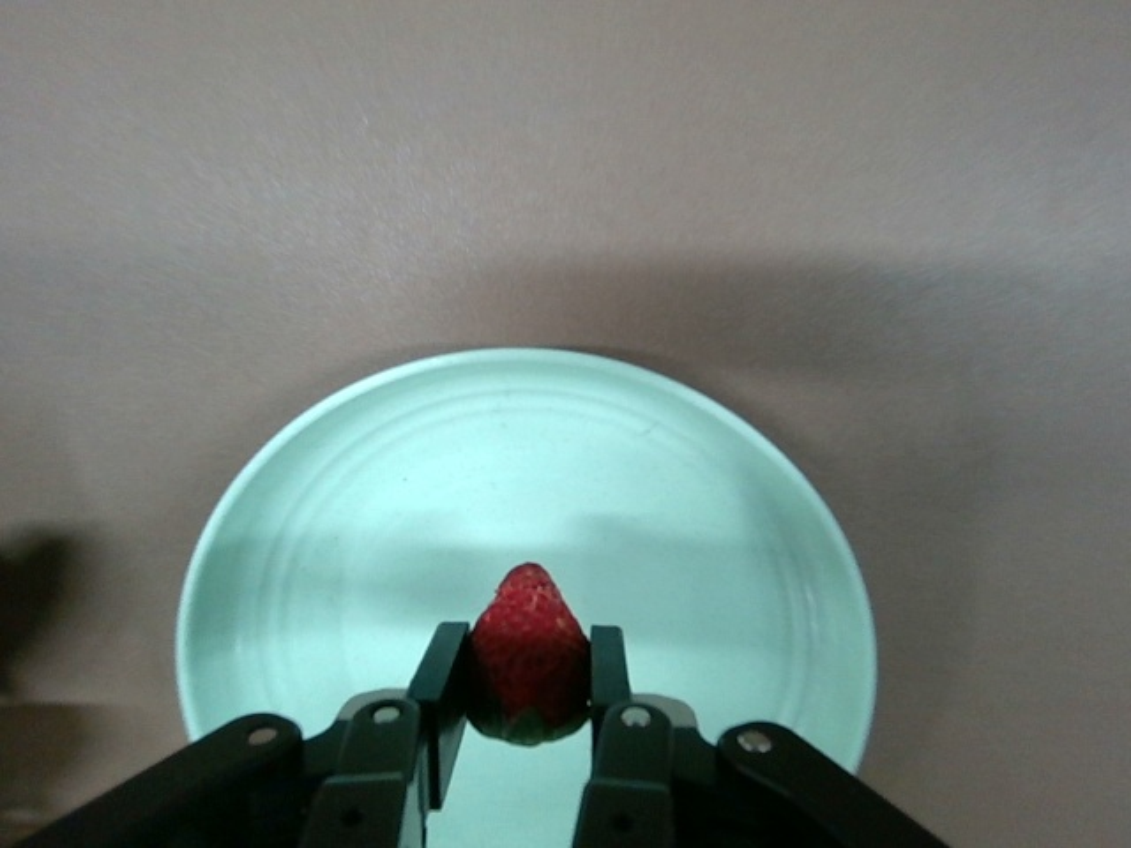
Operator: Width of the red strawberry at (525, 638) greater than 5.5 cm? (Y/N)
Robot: N
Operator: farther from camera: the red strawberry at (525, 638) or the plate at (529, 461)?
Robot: The plate
